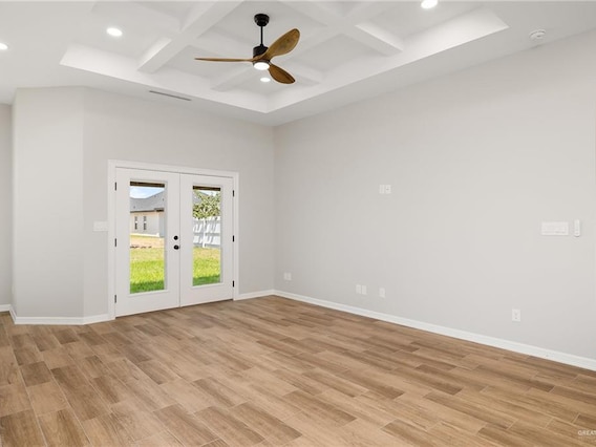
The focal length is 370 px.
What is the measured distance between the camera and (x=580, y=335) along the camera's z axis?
3.45 m

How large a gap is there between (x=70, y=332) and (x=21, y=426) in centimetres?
231

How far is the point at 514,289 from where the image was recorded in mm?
3888

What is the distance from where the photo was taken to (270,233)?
23.0 feet

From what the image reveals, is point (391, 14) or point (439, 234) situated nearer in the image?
point (391, 14)

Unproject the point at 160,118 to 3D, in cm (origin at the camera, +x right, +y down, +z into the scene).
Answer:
(-210, -160, 569)

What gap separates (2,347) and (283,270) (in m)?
4.07

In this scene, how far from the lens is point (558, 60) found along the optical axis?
3.61 m

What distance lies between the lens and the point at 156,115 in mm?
5654

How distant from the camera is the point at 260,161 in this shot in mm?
6895

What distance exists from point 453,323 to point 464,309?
23 cm

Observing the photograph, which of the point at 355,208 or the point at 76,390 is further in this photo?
the point at 355,208

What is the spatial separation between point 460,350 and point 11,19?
210 inches

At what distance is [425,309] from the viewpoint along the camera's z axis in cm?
467

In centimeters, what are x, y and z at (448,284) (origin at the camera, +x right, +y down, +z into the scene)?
(181, 74, 445)

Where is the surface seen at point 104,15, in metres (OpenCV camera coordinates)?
(-1.93, -2.07, 3.73)

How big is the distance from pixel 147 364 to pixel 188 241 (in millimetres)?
2682

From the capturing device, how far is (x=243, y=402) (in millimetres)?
2804

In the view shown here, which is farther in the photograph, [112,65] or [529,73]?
[112,65]

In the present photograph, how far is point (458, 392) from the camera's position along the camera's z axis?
2.92 m

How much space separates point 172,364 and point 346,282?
9.56 ft

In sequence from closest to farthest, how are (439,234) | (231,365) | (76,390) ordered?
(76,390) → (231,365) → (439,234)

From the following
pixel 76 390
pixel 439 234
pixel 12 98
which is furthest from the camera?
pixel 12 98
